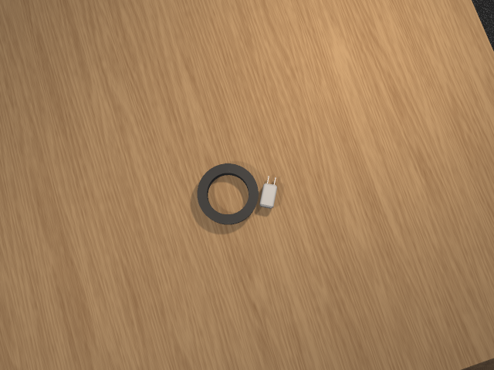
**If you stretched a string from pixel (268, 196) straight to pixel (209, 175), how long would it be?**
about 11.5 centimetres

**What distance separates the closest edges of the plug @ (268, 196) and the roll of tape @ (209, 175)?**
about 0.5 centimetres

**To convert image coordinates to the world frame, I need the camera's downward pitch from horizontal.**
about 82°

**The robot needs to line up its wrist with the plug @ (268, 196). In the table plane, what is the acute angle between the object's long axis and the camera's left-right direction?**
about 78°

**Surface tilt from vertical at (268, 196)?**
about 90°

